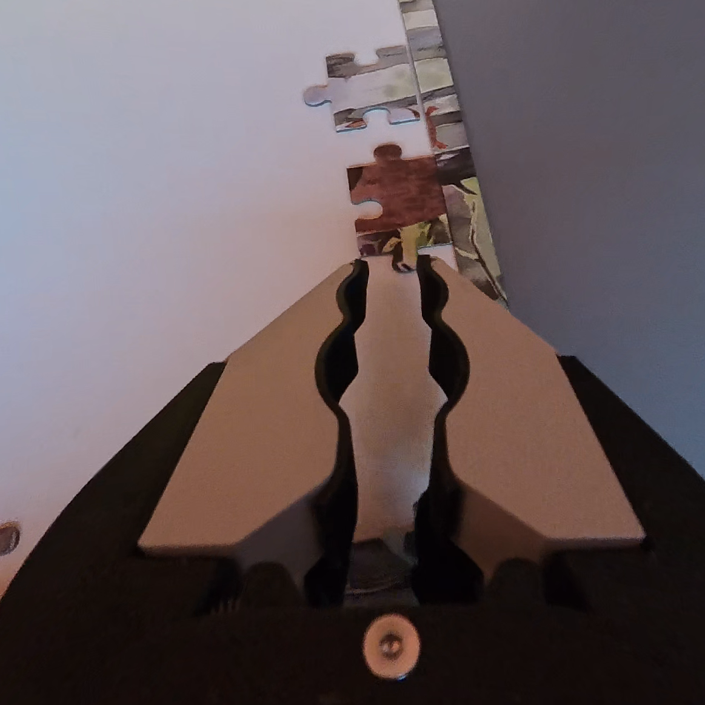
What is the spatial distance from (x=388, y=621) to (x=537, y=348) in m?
0.060

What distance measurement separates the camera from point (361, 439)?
154 mm

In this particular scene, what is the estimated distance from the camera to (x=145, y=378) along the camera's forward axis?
0.168 meters

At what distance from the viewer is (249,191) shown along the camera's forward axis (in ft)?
0.577

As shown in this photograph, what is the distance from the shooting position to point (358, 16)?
0.184 m

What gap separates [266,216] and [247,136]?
3.5 cm

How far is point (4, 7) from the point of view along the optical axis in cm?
20.8

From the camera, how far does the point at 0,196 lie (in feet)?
0.623

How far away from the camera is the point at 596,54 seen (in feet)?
0.545

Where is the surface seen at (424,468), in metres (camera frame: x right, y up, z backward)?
(0.023, -0.034, -0.149)

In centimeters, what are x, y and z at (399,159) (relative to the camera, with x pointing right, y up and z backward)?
(1.8, 7.1, -17.0)

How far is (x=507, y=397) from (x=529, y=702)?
0.152 ft

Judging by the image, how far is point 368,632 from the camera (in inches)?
2.16

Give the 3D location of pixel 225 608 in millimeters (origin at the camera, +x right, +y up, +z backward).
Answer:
(-15, -32, -67)

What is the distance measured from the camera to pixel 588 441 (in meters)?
0.077
